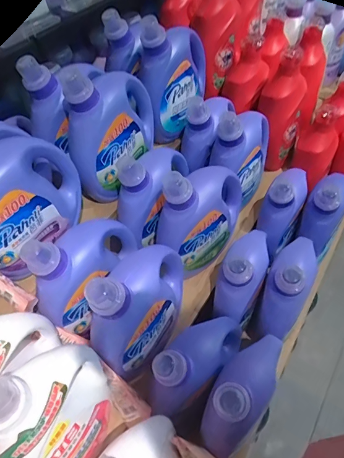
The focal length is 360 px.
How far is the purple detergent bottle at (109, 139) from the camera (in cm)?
78.1
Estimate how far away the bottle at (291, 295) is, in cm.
81.9
